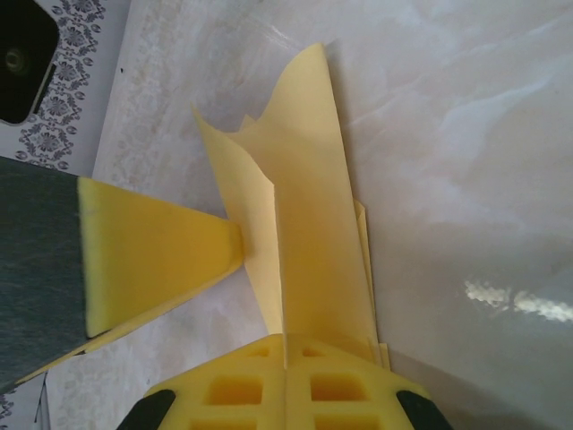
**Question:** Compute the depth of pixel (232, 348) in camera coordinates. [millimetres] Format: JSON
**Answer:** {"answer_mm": 141}

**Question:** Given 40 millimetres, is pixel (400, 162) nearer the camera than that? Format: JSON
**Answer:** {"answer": false}

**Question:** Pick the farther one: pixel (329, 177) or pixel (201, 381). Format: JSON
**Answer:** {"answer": "pixel (329, 177)"}

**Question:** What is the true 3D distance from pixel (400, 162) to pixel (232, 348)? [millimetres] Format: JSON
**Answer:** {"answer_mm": 97}

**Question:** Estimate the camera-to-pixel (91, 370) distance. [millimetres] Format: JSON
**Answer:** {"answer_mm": 309}

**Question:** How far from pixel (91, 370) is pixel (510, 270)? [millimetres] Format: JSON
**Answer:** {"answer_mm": 346}

